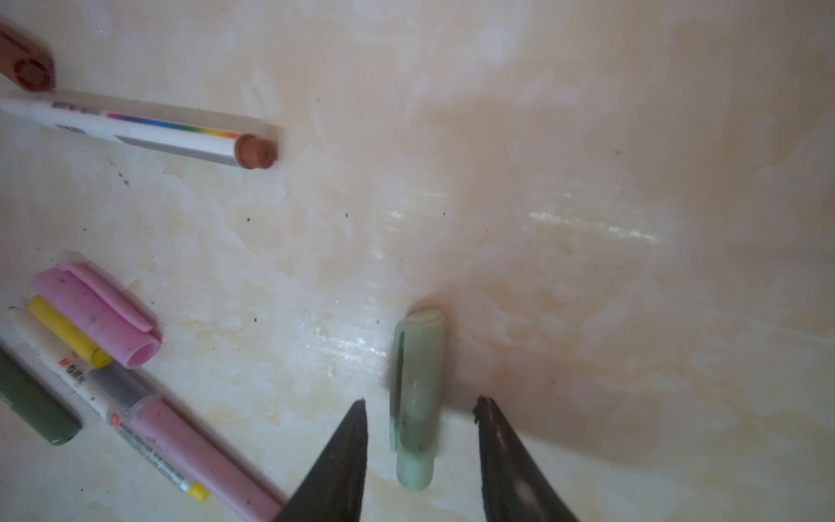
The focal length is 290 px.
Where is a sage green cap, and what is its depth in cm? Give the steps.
Pixel: (418, 361)
Edge pixels: (411, 489), (420, 311)
Size in the image = sqrt((420 - 411)^2 + (489 - 311)^2) = 178 px
Actual size ≈ 6.1 cm
Distance from the camera = focal length * actual size / size in the image = 290 * 6.1 / 178 = 9.9 cm
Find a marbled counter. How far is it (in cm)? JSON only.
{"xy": [587, 181], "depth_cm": 8.1}
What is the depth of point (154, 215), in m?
0.118
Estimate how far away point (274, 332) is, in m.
0.115
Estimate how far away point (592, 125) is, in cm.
7.9
